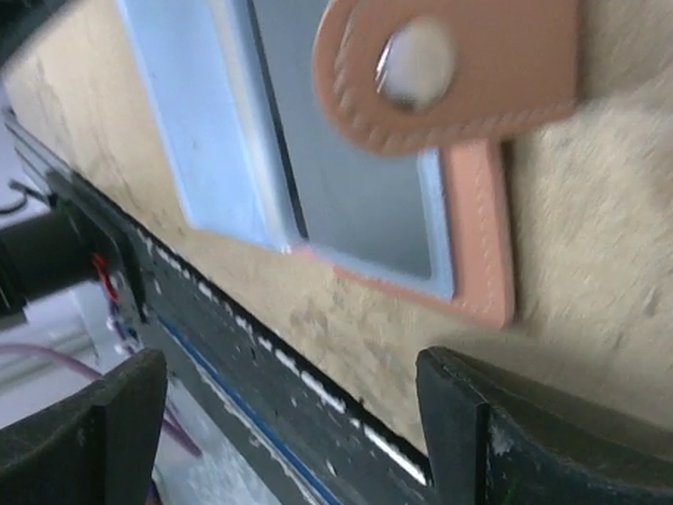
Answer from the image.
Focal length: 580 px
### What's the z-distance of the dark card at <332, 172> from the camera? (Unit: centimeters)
13.7cm.

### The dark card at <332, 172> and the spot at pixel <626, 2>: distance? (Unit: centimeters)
7.0cm.

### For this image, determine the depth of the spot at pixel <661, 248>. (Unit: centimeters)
9.1cm.

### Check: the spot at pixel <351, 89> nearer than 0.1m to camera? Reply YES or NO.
YES.

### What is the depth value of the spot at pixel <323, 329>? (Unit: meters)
0.195m.

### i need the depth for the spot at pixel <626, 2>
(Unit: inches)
3.2in.

